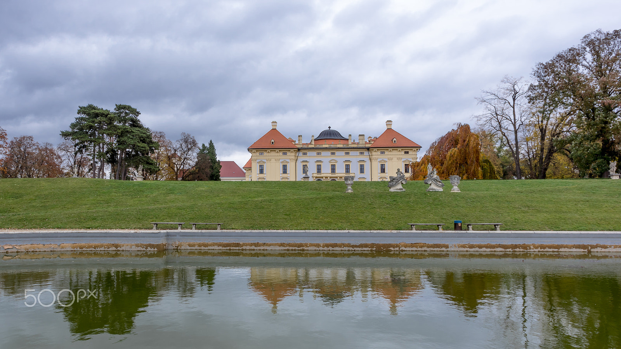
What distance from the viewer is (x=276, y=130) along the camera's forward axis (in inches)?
2399

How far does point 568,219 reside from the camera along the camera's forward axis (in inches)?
643

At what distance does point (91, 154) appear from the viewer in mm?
40938

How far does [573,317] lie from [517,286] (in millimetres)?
2108

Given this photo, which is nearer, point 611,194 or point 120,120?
point 611,194

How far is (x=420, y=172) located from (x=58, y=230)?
111 feet

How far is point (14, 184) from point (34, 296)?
25398 mm

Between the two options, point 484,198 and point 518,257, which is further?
point 484,198

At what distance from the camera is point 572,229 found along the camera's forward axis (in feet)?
49.7

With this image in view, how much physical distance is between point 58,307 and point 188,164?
165 feet

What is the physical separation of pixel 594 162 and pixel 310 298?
120 feet

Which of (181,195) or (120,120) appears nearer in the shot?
(181,195)

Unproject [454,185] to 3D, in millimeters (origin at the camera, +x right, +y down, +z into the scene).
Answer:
(9893, 732, 22766)

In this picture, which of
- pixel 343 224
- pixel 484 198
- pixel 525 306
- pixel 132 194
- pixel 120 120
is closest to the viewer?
pixel 525 306

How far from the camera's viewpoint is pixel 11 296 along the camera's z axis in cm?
716

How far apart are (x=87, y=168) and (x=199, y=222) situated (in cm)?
4584

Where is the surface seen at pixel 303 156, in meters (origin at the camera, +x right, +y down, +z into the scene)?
(-1.26, -3.25, 58.44)

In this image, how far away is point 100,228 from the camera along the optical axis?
15.9 metres

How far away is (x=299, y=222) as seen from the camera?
16.7 metres

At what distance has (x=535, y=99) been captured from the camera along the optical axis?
35031mm

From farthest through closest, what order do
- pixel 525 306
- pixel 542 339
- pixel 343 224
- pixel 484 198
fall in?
1. pixel 484 198
2. pixel 343 224
3. pixel 525 306
4. pixel 542 339

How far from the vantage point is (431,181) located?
2261cm

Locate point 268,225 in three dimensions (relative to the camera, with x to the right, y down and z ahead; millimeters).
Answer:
(-2079, 2478, 16234)
